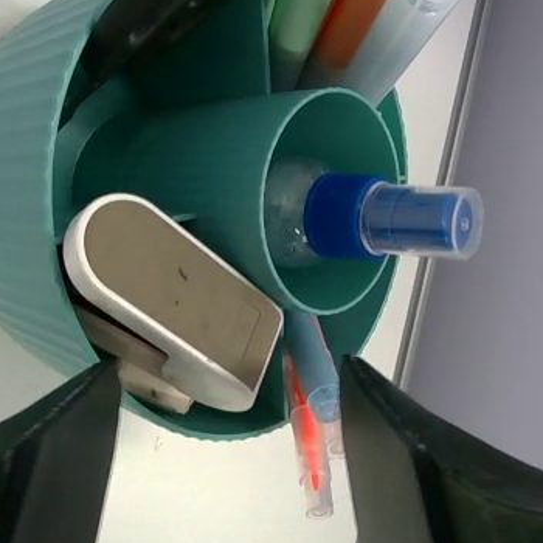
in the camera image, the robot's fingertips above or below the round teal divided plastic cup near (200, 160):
below
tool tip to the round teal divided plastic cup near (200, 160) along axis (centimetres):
5
